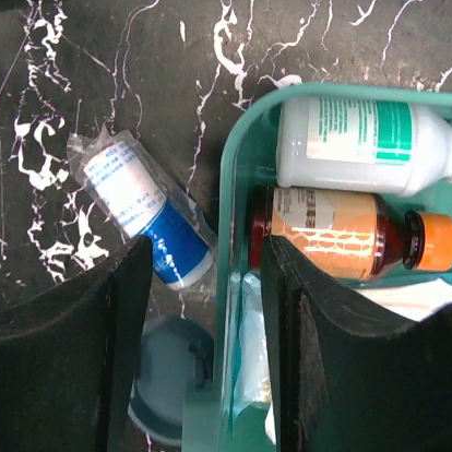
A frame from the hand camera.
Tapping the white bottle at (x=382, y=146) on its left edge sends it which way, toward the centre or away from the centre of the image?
away from the centre

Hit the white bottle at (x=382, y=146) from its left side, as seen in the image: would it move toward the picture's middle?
no

